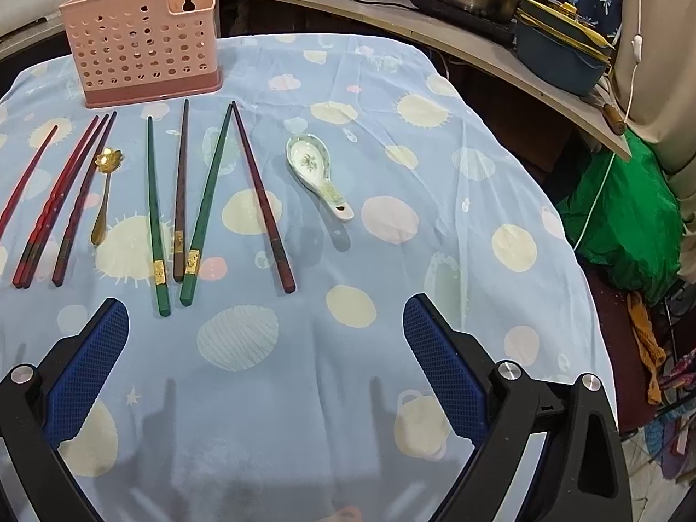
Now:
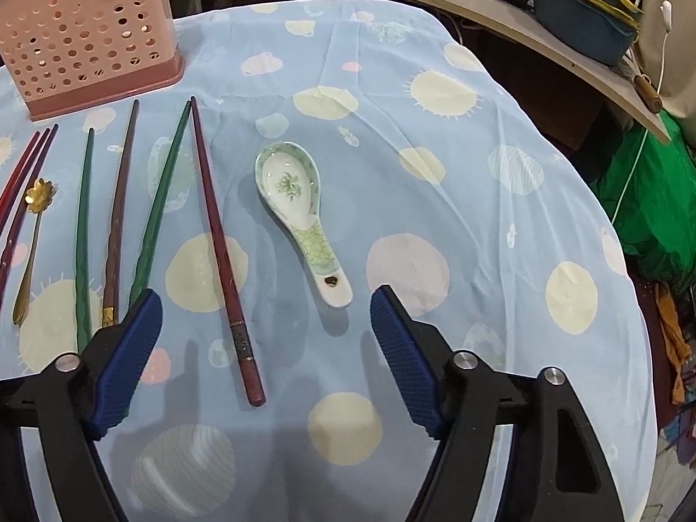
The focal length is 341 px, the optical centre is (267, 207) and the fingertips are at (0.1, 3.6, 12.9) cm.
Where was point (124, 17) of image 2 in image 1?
[184, 33]
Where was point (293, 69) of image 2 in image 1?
[309, 87]
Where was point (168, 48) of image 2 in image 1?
[214, 62]
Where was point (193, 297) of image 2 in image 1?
[243, 225]
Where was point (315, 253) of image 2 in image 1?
[328, 195]
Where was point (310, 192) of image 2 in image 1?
[323, 166]
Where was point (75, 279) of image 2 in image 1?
[148, 215]
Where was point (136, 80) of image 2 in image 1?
[185, 85]
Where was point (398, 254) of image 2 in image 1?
[383, 207]
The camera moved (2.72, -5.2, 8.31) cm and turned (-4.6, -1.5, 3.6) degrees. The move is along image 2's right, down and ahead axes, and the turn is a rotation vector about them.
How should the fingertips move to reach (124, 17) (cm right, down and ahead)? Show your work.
Same point in image 1: (184, 33)
Lens distortion: too large to triangulate
Depth by eye ≈ 24.6 cm
Right of the camera ≈ -12.6 cm
Down from the camera ≈ -16.7 cm
Offset = (right, down, depth) - fingertips = (-12.6, -16.7, 24.6) - (0.1, 3.6, 12.9) = (-12.7, -20.3, 11.7) cm
Between the fingers? no
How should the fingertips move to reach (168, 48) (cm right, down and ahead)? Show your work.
Same point in image 1: (214, 62)
Lens distortion: too large to triangulate
Depth by eye ≈ 28.6 cm
Right of the camera ≈ -9.3 cm
Down from the camera ≈ -15.0 cm
Offset = (right, down, depth) - fingertips = (-9.3, -15.0, 28.6) - (0.1, 3.6, 12.9) = (-9.4, -18.6, 15.7) cm
Between the fingers? no
